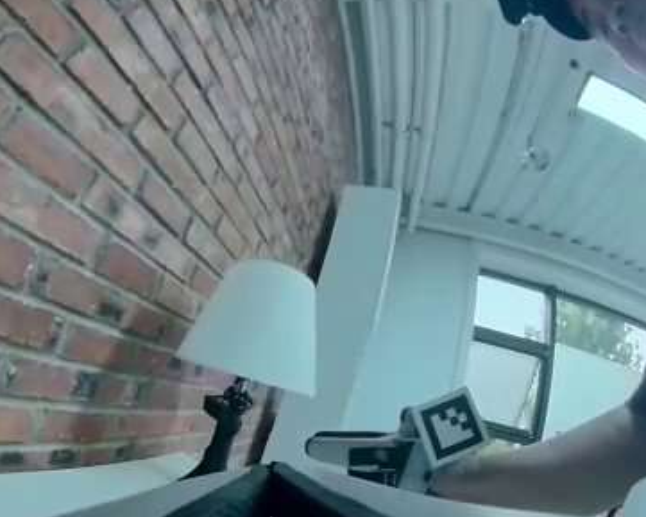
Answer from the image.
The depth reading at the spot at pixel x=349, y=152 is 67 in.
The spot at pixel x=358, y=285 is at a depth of 43 in.
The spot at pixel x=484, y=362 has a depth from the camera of 92 in.
